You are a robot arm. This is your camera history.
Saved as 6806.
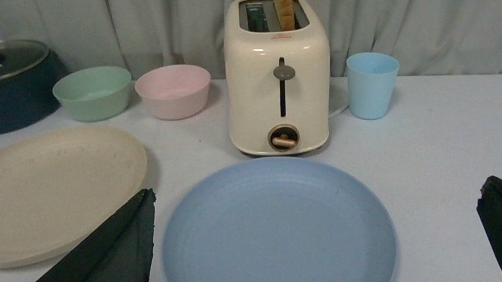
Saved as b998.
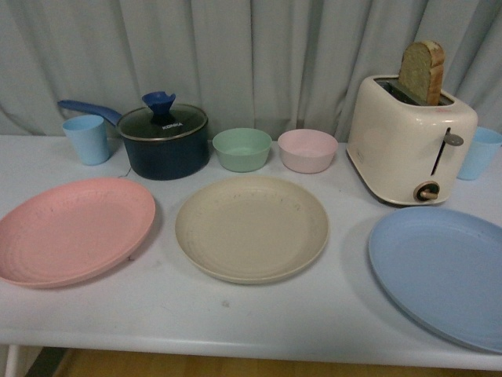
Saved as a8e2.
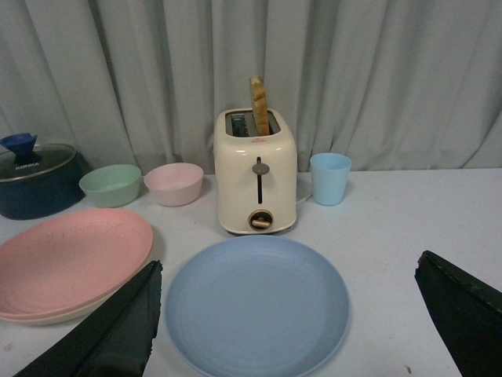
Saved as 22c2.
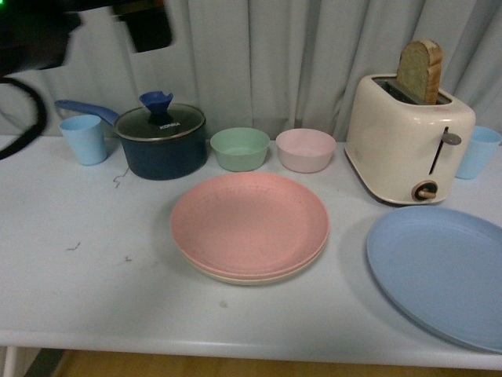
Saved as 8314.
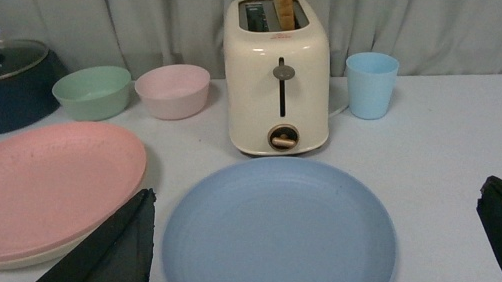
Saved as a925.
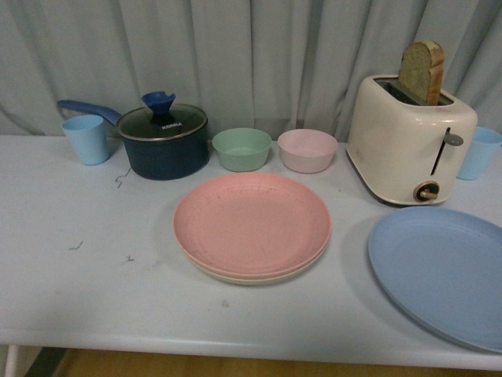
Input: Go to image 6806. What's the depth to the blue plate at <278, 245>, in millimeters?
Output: 395
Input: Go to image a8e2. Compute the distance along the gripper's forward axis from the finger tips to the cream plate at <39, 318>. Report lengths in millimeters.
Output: 159
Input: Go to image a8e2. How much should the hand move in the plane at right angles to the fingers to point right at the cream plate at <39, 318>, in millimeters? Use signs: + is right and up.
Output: [-252, -234]
